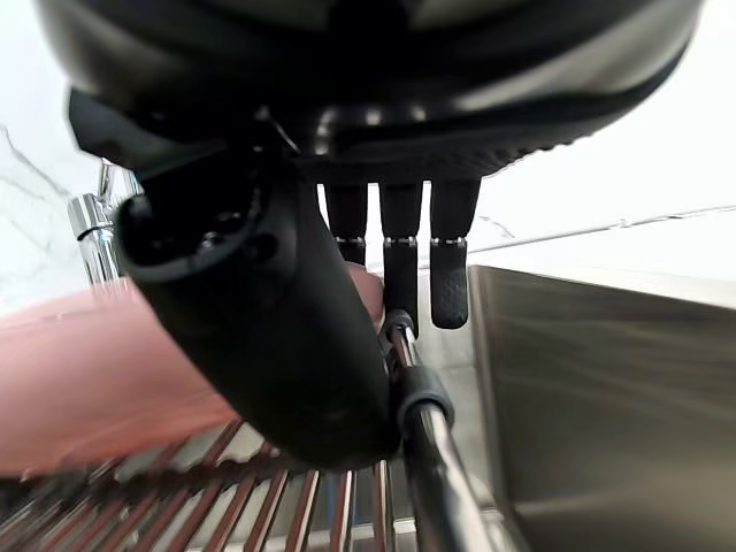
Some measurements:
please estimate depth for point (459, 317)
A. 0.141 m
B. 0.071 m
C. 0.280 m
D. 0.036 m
A.
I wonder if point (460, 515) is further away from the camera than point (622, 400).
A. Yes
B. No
B.
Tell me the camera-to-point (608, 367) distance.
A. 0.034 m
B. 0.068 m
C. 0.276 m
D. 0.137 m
D.
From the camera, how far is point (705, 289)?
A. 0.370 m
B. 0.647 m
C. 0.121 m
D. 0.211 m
C.
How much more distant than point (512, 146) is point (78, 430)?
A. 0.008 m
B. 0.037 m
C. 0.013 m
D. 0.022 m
B.
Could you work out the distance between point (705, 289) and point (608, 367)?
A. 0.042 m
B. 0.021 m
A.
